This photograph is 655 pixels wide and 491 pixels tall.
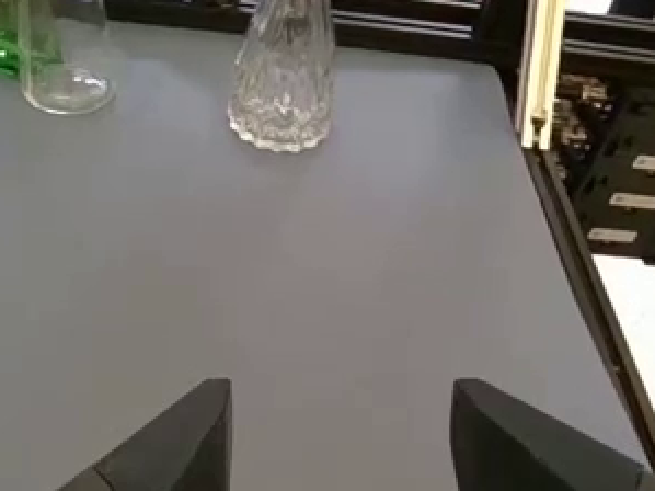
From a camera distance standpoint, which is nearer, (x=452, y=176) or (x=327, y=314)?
(x=327, y=314)

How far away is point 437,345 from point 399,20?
31.4 cm

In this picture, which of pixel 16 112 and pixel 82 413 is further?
pixel 16 112

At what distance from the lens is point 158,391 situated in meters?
0.309

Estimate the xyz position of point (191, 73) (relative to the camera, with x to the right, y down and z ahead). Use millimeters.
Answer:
(-96, -120, 497)

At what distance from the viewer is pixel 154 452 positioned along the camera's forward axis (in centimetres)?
7.6

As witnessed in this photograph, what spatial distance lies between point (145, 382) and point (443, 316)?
0.156 meters

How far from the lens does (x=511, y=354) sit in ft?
1.191

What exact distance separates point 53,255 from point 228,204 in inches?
4.01

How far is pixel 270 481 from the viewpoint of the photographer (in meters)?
0.289

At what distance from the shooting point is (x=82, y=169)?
1.331ft

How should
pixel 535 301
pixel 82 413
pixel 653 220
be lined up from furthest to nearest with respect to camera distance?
pixel 653 220 → pixel 535 301 → pixel 82 413

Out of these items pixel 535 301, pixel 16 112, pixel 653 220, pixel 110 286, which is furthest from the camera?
pixel 653 220

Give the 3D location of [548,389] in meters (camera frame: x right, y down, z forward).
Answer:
(0.107, 0.070, 0.351)

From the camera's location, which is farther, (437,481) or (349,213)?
(349,213)

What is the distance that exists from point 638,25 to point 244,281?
0.444 m

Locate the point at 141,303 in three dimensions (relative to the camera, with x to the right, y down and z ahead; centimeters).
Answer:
(-9.2, 2.9, 34.4)

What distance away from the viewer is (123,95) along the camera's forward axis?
1.525 feet

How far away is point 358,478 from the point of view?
29.7cm

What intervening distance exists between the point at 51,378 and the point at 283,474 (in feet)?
0.365

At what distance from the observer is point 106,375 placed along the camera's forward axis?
1.017 ft

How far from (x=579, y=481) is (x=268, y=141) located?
38.9 cm

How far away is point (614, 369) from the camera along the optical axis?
1.211 feet
